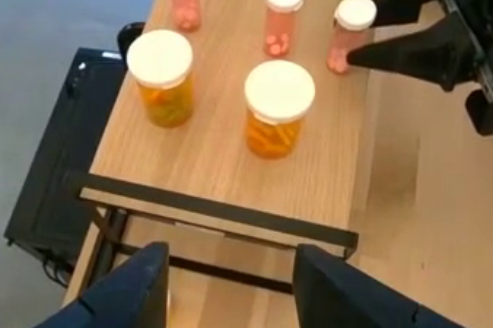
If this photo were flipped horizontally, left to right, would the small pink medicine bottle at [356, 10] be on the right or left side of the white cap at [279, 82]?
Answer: Left.
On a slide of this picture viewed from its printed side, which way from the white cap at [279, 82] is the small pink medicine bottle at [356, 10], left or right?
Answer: Right.
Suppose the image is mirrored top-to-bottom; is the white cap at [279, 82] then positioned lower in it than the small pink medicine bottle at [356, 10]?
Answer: No.
